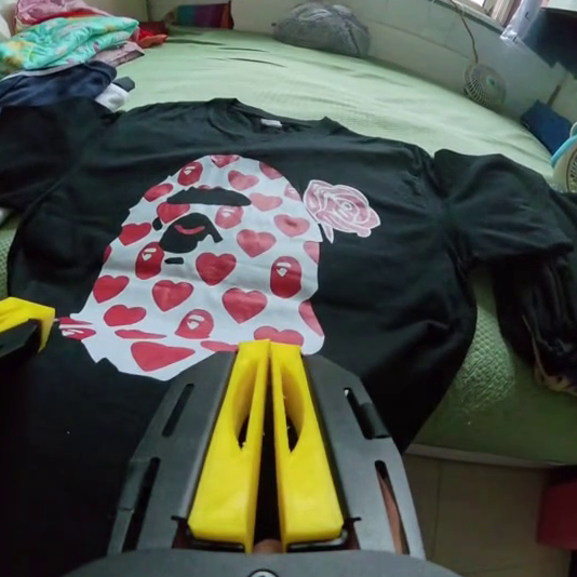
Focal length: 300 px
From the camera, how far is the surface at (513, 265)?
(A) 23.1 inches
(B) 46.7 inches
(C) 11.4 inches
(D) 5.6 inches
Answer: C
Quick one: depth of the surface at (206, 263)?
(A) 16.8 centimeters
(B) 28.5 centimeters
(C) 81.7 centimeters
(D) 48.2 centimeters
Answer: B
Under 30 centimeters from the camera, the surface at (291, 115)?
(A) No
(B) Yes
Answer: A
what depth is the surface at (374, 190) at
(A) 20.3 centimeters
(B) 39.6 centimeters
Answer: B
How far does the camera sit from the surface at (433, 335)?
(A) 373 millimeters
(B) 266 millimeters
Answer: B
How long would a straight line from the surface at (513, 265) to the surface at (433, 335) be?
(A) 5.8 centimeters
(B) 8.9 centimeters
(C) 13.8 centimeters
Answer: C
